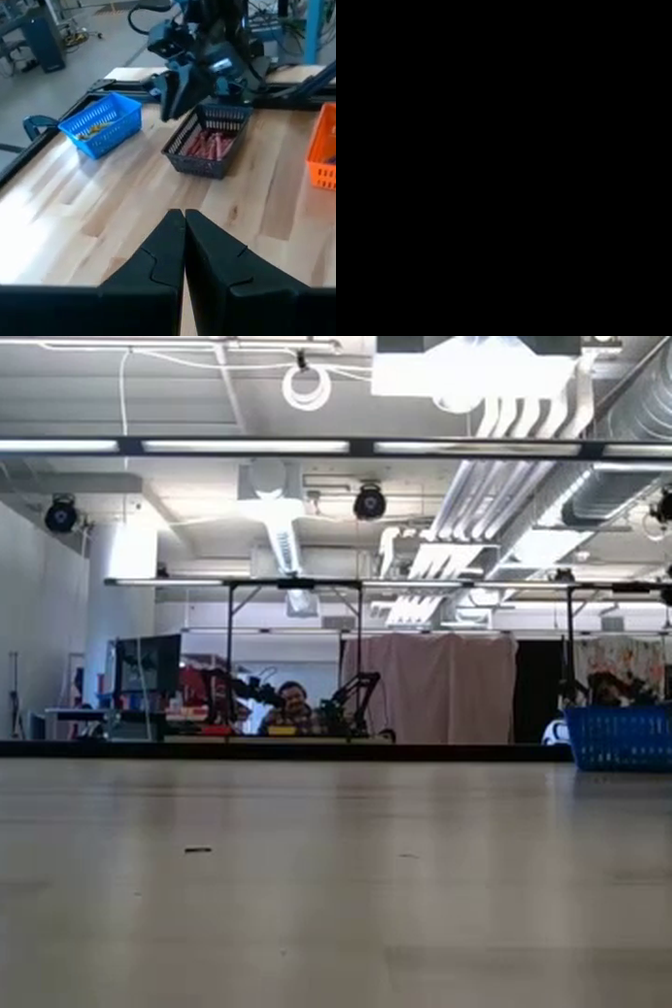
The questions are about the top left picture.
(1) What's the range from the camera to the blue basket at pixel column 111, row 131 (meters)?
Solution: Approx. 0.622 meters
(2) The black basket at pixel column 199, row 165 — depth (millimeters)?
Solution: Approx. 507 millimeters
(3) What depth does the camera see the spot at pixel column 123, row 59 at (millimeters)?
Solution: Approx. 3355 millimeters
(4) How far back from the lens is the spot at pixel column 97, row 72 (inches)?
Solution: Approx. 128.4 inches
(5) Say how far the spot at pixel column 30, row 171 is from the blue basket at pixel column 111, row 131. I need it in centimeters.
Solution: Approx. 19.8 centimeters
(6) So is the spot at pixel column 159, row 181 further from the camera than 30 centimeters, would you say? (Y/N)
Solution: Y
